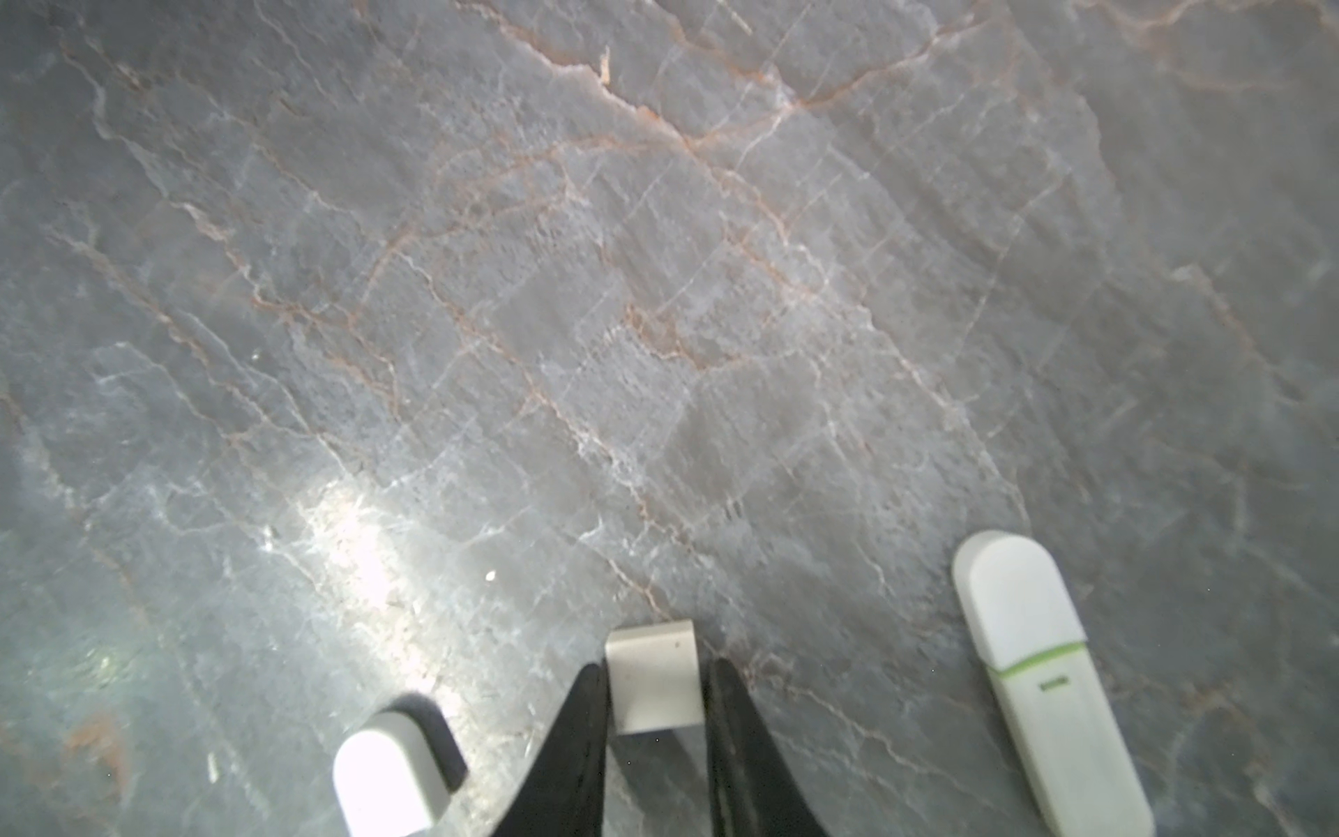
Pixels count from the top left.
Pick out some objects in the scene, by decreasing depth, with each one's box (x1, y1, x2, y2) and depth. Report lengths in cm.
- white rounded plastic object: [333, 711, 450, 837], 9.2 cm
- white rounded plastic object: [953, 531, 1155, 837], 8.7 cm

